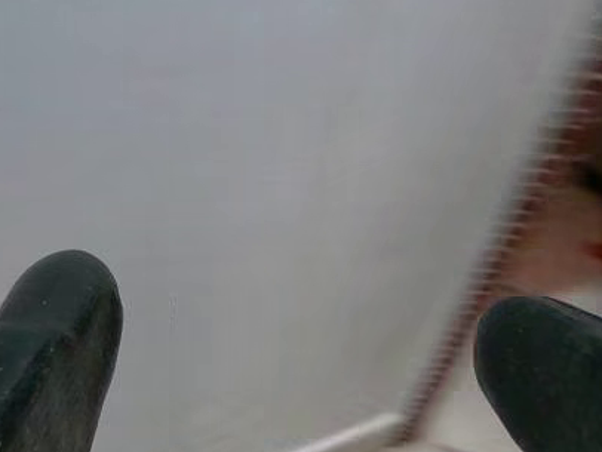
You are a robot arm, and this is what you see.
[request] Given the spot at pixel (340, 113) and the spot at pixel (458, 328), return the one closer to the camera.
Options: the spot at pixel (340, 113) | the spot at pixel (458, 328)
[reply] the spot at pixel (340, 113)
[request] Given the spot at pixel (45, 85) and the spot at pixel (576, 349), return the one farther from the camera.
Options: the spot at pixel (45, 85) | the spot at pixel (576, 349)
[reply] the spot at pixel (45, 85)
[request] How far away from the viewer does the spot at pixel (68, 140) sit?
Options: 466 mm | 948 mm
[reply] 466 mm
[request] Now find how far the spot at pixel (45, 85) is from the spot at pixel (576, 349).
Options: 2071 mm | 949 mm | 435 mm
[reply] 435 mm
